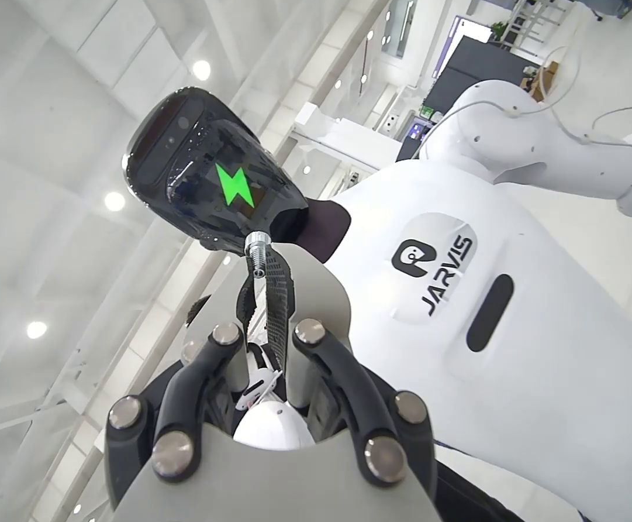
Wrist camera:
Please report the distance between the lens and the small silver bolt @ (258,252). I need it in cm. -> 12.2 cm
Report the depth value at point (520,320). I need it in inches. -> 9.5 in
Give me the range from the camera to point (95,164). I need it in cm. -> 327.8 cm
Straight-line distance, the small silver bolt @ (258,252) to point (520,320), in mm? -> 234 mm
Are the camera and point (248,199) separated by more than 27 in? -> no
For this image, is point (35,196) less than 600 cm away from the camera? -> yes
